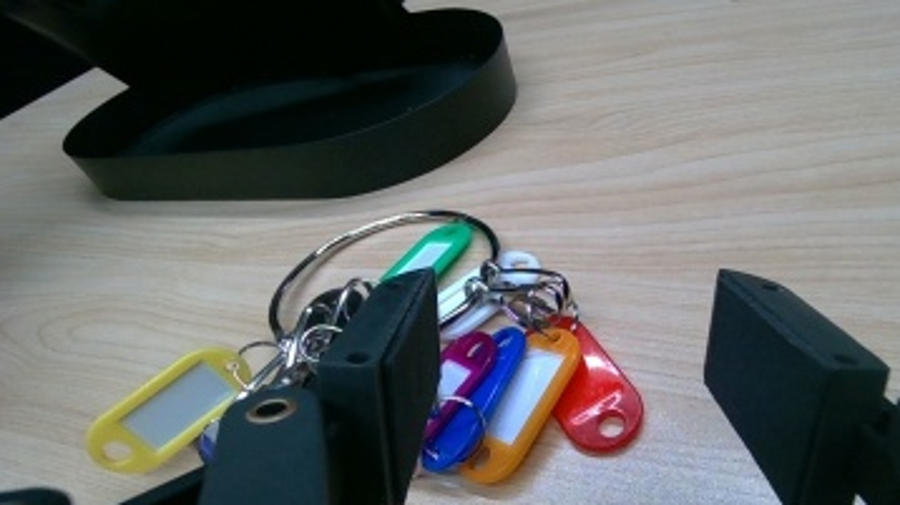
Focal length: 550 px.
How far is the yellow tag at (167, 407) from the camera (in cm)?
16.5
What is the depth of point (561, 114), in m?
0.272
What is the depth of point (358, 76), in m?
0.376
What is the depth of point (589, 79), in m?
0.295
